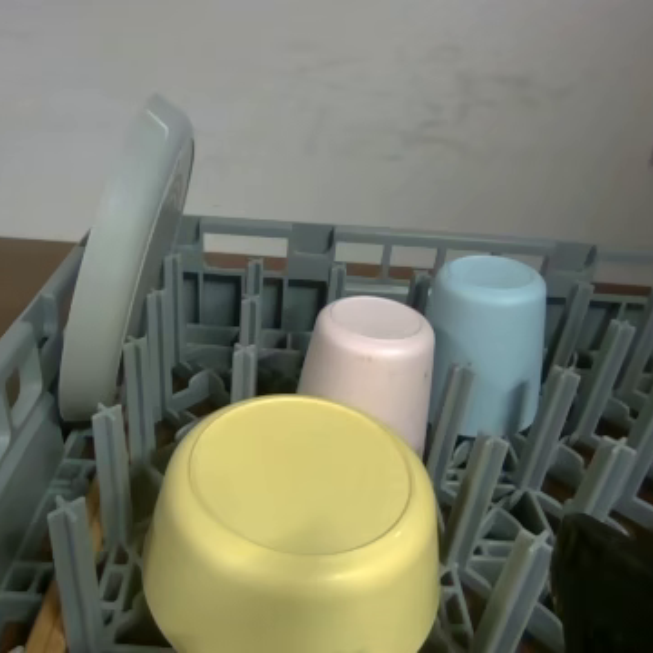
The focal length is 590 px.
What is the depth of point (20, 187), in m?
0.608
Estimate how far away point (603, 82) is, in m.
0.532
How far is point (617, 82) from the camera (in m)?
0.530
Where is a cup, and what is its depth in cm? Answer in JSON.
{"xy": [369, 363], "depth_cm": 26.8}
